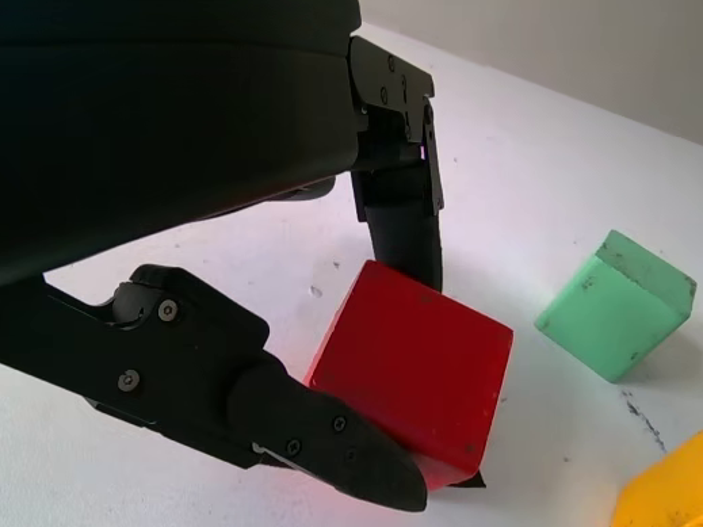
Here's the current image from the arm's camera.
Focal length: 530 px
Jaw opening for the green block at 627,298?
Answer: 0.057 m or so.
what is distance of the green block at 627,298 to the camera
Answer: The green block at 627,298 sits about 0.214 m away.
